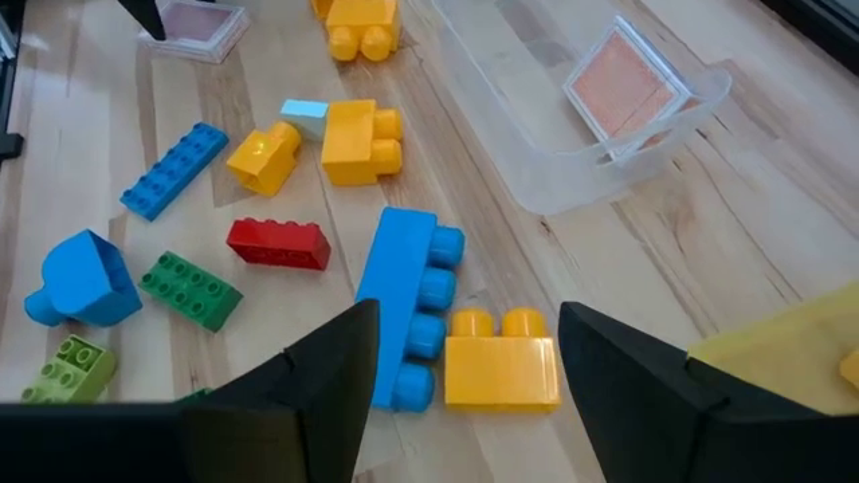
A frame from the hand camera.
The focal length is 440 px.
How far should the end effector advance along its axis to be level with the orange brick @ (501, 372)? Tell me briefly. About 10.9 cm, forward only.
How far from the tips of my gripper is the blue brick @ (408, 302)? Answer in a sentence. Distance is 16.6 cm.
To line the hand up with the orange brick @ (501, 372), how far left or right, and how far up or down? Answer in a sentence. Slide 3.0 cm to the right and 9.9 cm down.
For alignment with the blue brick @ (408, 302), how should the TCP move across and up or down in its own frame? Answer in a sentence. The alignment correction needed for the blue brick @ (408, 302) in the gripper's own frame is 2.4 cm to the left and 7.5 cm down.
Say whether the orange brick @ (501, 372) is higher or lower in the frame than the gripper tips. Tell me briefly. The orange brick @ (501, 372) is lower in the frame.
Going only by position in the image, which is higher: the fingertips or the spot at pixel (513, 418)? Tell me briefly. The fingertips are higher in the image.
